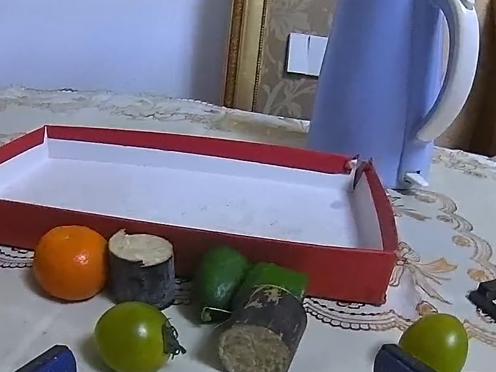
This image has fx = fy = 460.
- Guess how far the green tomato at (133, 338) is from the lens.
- Estimated at 18.4cm.
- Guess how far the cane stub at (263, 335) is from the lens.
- Estimated at 18.8cm.
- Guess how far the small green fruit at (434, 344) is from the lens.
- Estimated at 19.0cm.
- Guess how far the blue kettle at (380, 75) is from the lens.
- Estimated at 41.7cm.
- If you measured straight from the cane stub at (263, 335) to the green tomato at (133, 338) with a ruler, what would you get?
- roughly 5.3cm
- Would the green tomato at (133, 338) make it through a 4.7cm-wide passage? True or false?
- True.
